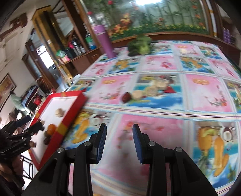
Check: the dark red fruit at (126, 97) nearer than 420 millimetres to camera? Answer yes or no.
yes
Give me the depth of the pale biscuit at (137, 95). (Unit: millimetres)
That's 202 millimetres.
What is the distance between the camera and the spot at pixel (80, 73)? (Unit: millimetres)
It's roughly 1664 millimetres from the lens.
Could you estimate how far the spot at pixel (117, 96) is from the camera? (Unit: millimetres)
Roughly 244 millimetres from the viewpoint.
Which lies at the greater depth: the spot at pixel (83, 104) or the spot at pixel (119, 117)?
The spot at pixel (83, 104).
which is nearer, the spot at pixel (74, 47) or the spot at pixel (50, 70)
The closer one is the spot at pixel (74, 47).
